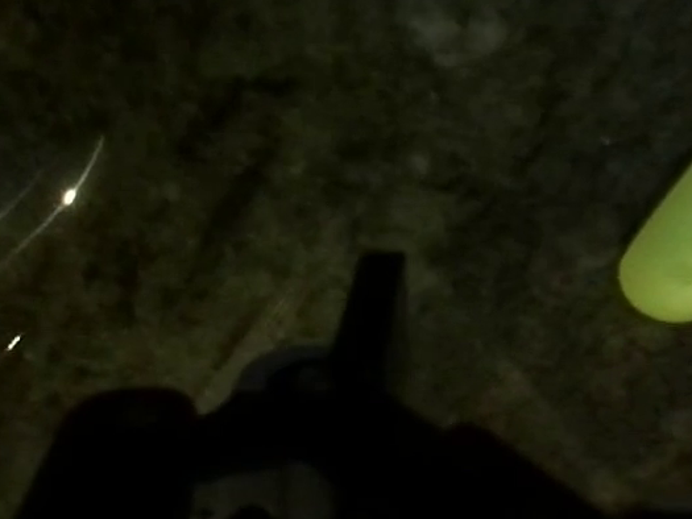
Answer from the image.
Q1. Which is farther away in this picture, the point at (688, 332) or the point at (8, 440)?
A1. the point at (8, 440)

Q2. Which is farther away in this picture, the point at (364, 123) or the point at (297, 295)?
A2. the point at (297, 295)

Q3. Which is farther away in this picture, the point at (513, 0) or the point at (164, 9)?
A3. the point at (164, 9)

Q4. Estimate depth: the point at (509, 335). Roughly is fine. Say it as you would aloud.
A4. ten inches

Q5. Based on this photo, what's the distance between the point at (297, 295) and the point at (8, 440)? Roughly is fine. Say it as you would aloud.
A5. seven inches

